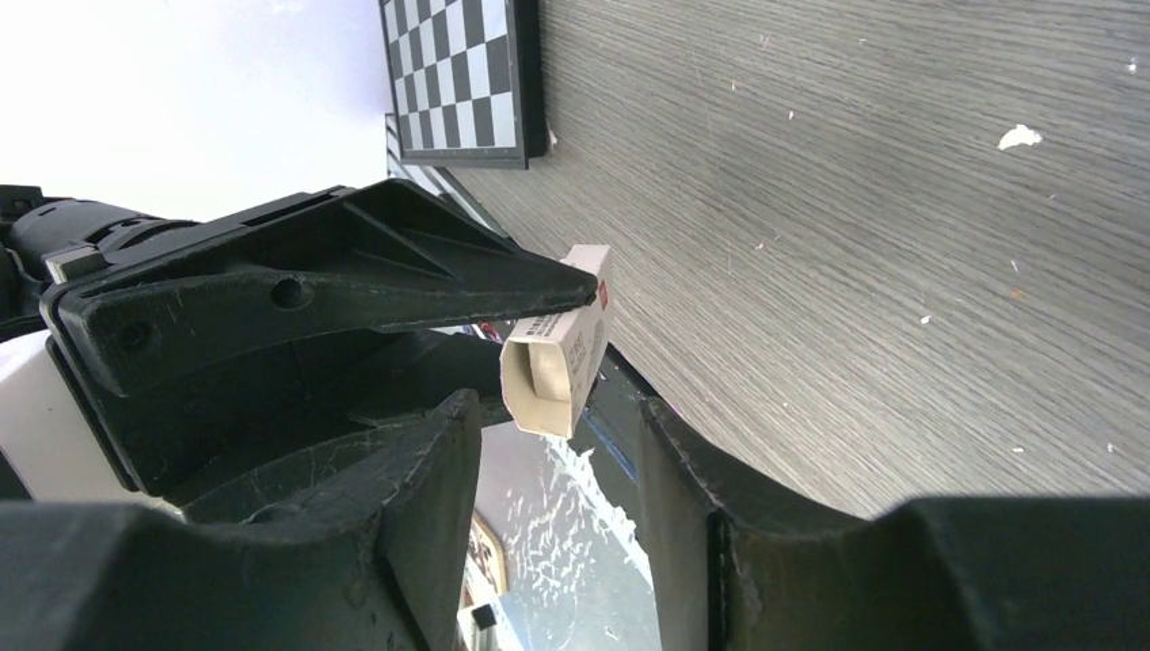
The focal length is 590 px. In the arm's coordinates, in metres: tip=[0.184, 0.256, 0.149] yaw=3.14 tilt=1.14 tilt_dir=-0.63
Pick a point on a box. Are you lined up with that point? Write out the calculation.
Box: at (556, 342)
Where the gripper would land if it went straight down: (886, 323)
Offset right in the picture: about -0.004 m
Offset up in the picture: about 0.014 m (measured parallel to the ground, though from here the point appears below the landing spot)
Picture right, in the arm's axes = (cos(yaw), sin(yaw)) = (cos(3.14), sin(3.14)) = (-1.000, 0.002)
Picture up, in the arm's axes = (-sin(yaw), cos(yaw)) = (-0.002, -1.000)
Move = offset right * picture right + offset up * picture up = -0.004 * (-1.000, 0.002) + 0.014 * (-0.002, -1.000) = (0.004, -0.014) m
Goal = tip + move = (0.184, 0.256) + (0.004, -0.014) = (0.188, 0.242) m
Distance to move = sqrt(0.004^2 + (-0.014)^2) = 0.015 m
Lined up (within 0.02 m)? 0.015 < 0.02, so yes
